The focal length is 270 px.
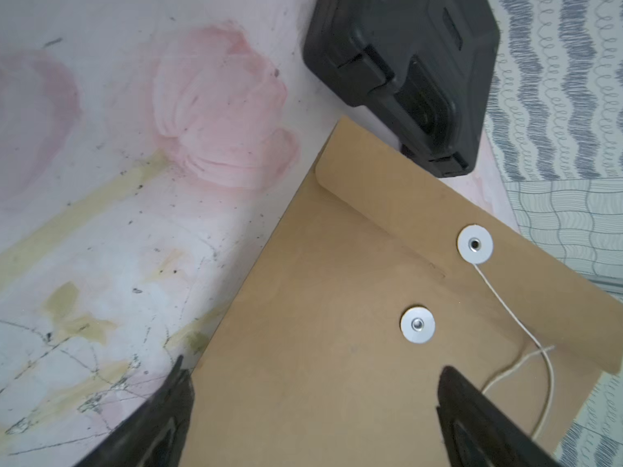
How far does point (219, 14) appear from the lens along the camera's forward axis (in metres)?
0.188

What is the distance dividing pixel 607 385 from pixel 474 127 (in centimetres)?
75.2

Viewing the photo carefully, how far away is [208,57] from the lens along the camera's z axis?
0.186 meters

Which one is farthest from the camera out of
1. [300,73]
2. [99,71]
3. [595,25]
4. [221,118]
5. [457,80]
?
[595,25]

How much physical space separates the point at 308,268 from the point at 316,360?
0.054 m

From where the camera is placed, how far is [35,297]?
145 millimetres

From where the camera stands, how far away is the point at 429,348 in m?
0.171

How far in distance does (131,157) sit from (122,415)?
0.485ft

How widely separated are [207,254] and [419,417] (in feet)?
0.563

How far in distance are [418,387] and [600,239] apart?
736 millimetres

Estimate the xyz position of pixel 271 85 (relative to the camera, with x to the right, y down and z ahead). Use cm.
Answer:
(-3.1, -11.0, 21.7)

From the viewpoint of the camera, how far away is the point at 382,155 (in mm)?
155

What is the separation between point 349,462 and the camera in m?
0.176

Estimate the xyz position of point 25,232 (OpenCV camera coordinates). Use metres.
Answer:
(-0.143, -0.001, 0.140)

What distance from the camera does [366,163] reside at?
0.154 meters

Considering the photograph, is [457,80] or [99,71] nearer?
[99,71]

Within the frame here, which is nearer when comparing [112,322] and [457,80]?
[112,322]

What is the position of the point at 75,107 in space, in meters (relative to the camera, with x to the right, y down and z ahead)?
(-0.125, -0.063, 0.148)

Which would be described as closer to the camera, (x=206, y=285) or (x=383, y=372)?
(x=383, y=372)

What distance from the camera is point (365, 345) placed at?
170 millimetres

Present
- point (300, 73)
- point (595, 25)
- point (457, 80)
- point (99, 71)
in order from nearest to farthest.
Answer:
point (99, 71)
point (300, 73)
point (457, 80)
point (595, 25)

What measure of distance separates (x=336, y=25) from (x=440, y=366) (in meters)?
0.224

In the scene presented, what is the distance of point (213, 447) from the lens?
6.67 inches
